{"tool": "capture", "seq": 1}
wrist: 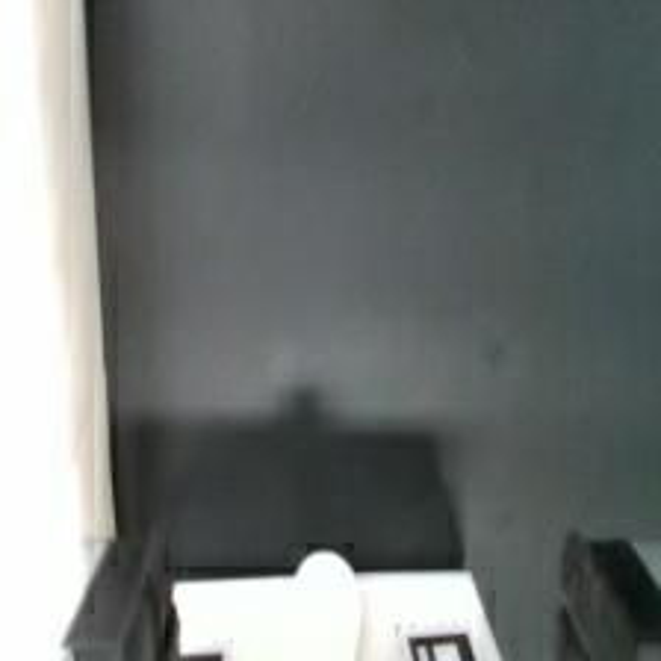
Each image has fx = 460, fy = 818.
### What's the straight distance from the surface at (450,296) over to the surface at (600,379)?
5.8 centimeters

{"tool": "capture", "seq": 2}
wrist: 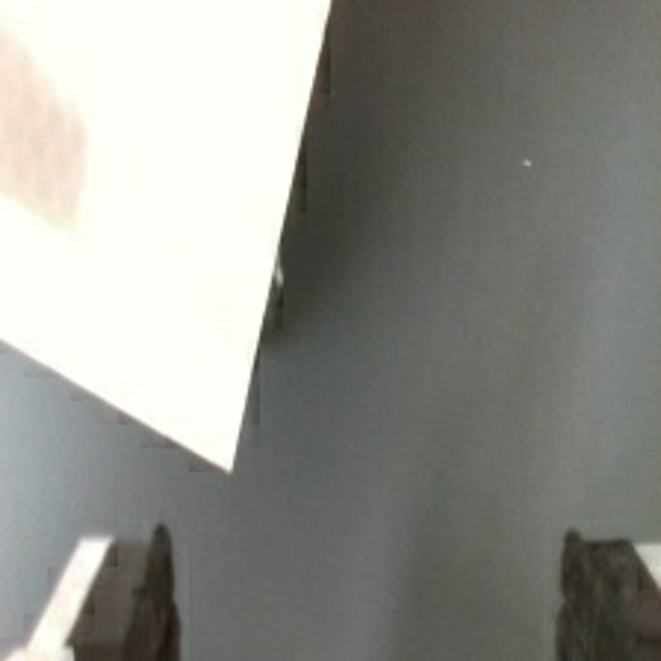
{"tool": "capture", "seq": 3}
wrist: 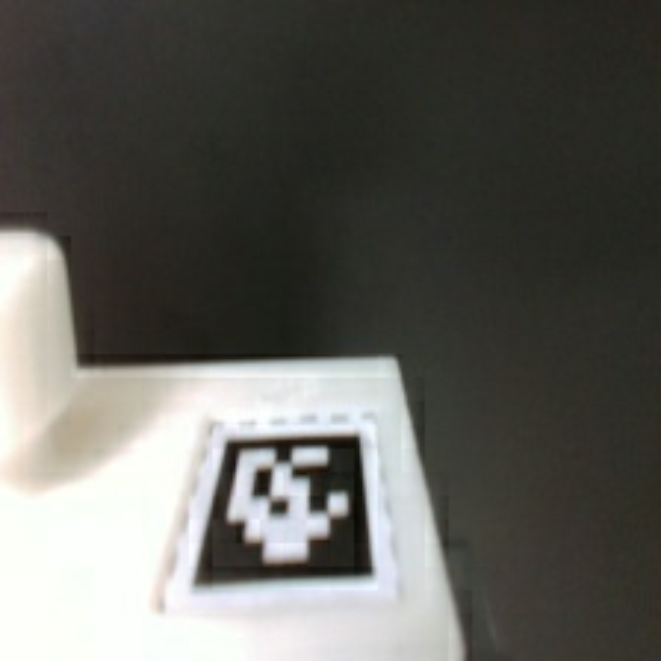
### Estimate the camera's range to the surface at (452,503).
14.3 centimeters

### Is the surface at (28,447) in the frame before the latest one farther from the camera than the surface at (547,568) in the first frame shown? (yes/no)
no

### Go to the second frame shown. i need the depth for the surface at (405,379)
15.3 centimeters

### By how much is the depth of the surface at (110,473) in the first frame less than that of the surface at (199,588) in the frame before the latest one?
2.1 centimeters

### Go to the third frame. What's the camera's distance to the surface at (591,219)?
12.9 centimeters

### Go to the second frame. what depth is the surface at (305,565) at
15.8 centimeters

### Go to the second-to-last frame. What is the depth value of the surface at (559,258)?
15.2 centimeters

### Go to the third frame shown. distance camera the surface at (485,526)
14.5 centimeters

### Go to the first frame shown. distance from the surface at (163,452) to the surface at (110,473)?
1.5 centimeters

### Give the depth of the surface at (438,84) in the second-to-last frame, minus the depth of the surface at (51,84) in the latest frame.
2.9 centimeters

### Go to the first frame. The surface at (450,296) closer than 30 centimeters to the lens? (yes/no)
yes

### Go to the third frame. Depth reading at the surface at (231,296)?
12.6 centimeters

